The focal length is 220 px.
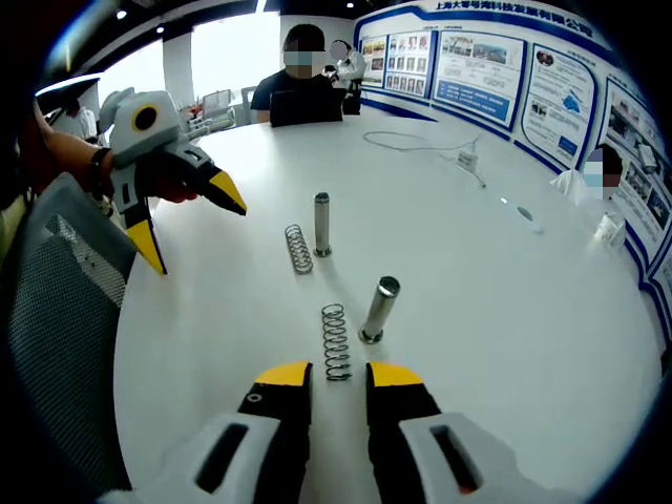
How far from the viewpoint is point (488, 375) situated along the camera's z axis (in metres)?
0.12

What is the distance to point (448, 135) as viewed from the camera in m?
0.62

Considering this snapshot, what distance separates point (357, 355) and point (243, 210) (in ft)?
0.48

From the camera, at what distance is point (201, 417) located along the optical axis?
0.09 metres

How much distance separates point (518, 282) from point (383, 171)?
25.5 centimetres

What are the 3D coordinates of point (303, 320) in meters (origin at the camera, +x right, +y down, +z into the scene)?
(-0.025, 0.043, 0.152)

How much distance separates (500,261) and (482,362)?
0.13 metres

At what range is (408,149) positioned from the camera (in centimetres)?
43.3

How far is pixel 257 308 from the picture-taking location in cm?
15.6

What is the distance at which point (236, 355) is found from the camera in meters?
0.13

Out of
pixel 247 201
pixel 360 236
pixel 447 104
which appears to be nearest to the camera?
pixel 360 236

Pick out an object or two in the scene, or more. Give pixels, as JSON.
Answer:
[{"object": "wall board", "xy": [494, 59]}]

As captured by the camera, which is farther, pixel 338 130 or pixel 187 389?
pixel 338 130

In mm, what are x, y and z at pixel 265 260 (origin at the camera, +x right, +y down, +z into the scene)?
(-66, 1, 189)

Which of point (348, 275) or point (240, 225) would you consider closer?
point (348, 275)

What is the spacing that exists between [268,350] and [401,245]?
153mm

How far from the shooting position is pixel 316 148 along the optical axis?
1.319ft

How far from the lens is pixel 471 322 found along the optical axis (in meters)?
0.15
